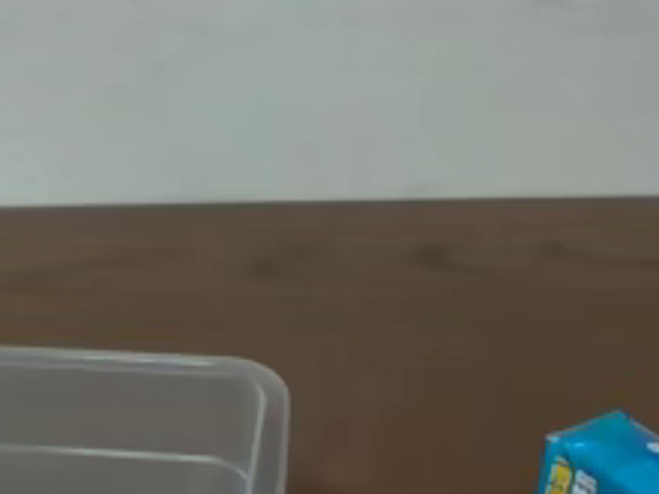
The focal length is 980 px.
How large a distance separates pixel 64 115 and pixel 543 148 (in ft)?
0.954

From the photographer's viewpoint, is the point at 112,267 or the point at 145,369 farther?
the point at 112,267

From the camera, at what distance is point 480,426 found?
0.412m

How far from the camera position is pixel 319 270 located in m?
0.538

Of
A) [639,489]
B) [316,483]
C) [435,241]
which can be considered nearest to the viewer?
[639,489]

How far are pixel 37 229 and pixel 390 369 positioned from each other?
252mm

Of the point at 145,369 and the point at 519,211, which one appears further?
the point at 519,211

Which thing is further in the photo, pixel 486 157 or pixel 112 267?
pixel 486 157

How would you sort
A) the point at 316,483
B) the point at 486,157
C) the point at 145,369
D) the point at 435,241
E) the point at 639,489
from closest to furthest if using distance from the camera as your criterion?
the point at 639,489
the point at 145,369
the point at 316,483
the point at 435,241
the point at 486,157

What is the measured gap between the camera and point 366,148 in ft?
1.976

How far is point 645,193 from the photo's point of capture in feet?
2.055

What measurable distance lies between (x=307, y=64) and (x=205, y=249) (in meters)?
0.124

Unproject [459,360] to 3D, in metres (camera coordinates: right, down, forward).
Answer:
(0.060, 0.054, 0.459)

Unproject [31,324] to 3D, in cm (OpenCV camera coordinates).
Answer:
(-15.0, 3.9, 47.8)

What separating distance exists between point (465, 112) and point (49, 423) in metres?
0.370

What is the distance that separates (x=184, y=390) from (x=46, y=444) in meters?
0.051

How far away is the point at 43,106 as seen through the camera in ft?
1.900

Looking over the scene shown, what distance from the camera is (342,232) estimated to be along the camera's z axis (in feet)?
1.912

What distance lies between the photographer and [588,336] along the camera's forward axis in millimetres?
481

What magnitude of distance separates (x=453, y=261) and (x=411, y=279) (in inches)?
1.29

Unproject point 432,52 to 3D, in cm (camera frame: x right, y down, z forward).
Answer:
(5.9, -11.1, 57.9)

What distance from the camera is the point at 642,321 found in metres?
0.494

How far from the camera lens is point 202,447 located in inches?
11.60
